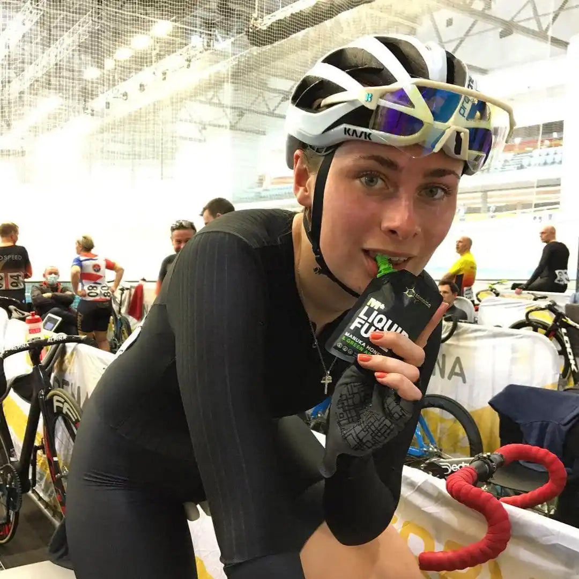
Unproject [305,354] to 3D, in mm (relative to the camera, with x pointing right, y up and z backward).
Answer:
(28, -116, -958)

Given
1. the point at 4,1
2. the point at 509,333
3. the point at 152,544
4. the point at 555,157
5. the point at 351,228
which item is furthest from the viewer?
the point at 555,157

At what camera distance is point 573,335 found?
4.27m

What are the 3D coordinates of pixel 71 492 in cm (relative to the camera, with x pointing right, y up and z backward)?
(-45, -42, -110)

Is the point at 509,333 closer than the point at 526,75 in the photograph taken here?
Yes

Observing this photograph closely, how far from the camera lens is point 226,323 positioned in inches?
29.9

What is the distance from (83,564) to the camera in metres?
1.03

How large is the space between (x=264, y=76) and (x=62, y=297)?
4704 mm

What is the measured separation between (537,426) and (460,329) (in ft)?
3.89

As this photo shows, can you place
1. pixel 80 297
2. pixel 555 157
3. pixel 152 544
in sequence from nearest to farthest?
pixel 152 544, pixel 80 297, pixel 555 157

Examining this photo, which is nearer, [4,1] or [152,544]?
[152,544]

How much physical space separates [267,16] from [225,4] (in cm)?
61

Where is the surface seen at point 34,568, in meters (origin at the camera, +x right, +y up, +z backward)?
(-0.83, -0.91, -1.75)

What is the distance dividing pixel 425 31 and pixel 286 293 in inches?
308

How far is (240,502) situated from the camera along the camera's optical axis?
73 cm

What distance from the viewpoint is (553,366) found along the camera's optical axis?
114 inches

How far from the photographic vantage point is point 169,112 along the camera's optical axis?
26.5 ft

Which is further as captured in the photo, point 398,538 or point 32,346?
point 32,346

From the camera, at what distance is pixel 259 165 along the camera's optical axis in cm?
886

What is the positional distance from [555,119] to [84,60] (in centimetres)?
660

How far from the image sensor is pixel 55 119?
7445 mm

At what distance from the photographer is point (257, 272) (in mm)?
838

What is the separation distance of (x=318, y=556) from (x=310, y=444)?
0.30 metres
